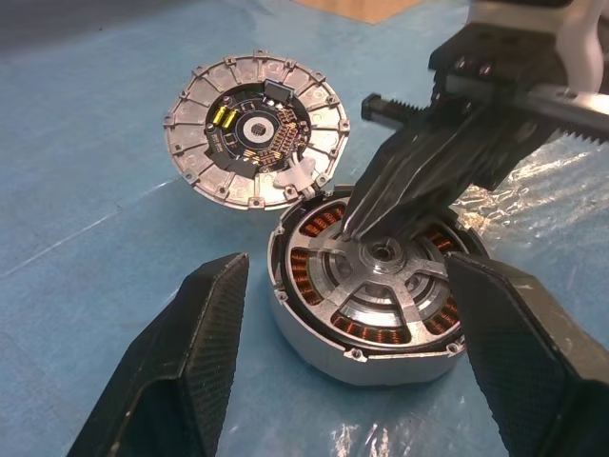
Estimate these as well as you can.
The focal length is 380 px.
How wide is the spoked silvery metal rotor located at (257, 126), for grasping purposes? 3.2 inches
